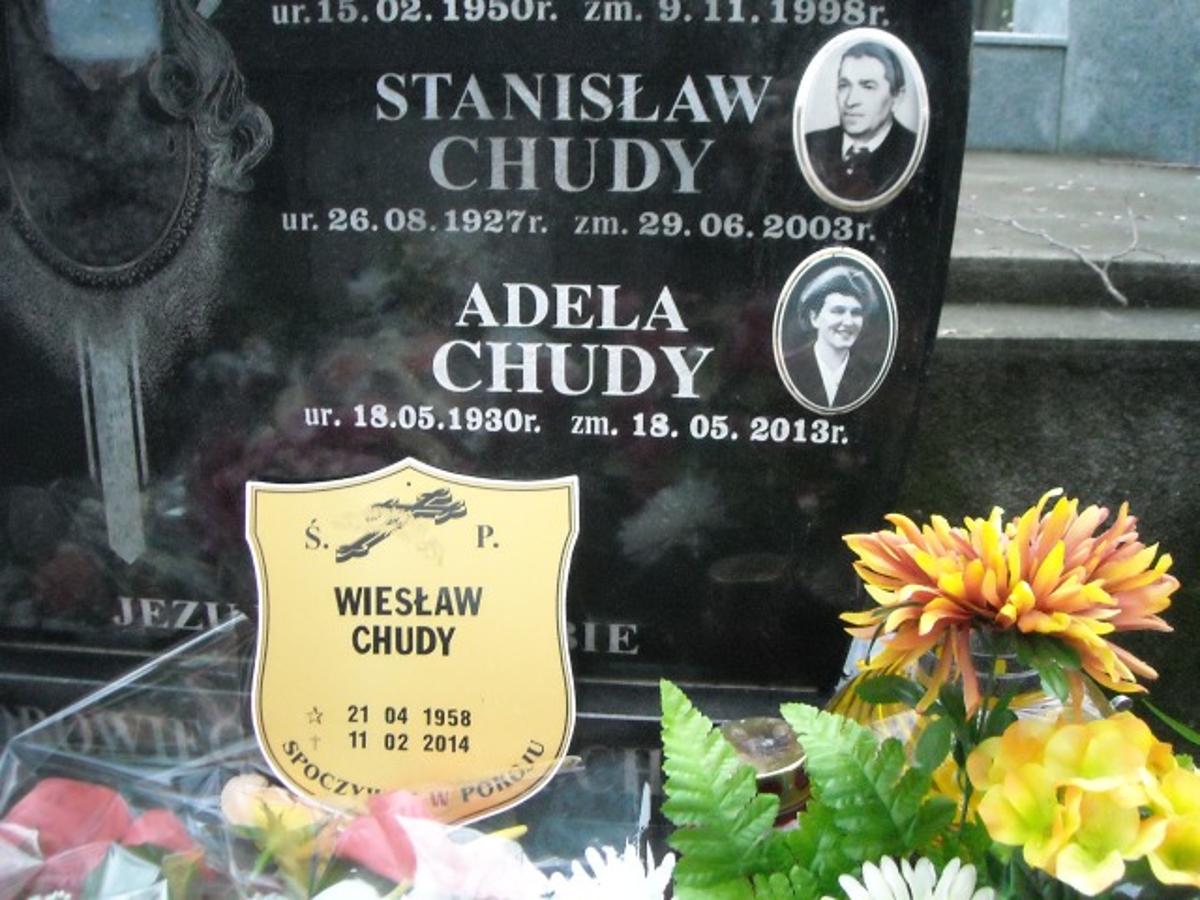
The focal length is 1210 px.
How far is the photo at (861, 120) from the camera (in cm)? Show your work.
Edge pixels: (860, 28), (860, 212)
Physical span ≈ 12.4 cm
Apparent span = 212 − 28 = 184 px
Depth = focal length × physical span ÷ apparent span = 1210 × 12.4 ÷ 184 = 81.5 cm
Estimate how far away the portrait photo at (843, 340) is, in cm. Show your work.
Edge pixels: (835, 247), (835, 414)
Physical span ≈ 11.7 cm
Apparent span = 414 − 247 = 167 px
Depth = focal length × physical span ÷ apparent span = 1210 × 11.7 ÷ 167 = 84.8 cm
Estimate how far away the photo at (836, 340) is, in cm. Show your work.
Edge pixels: (835, 249), (835, 411)
Physical span ≈ 11.4 cm
Apparent span = 411 − 249 = 162 px
Depth = focal length × physical span ÷ apparent span = 1210 × 11.4 ÷ 162 = 85.1 cm
